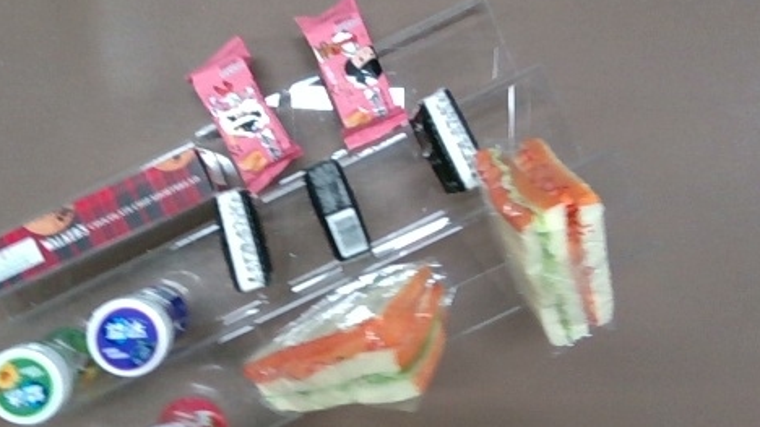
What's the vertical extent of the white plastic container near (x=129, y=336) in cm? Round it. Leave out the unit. 17
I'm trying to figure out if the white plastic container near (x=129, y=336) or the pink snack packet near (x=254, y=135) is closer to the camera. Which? white plastic container
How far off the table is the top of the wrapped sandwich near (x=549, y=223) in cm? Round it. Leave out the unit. 25
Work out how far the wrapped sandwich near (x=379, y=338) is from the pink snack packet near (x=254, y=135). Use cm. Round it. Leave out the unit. 24
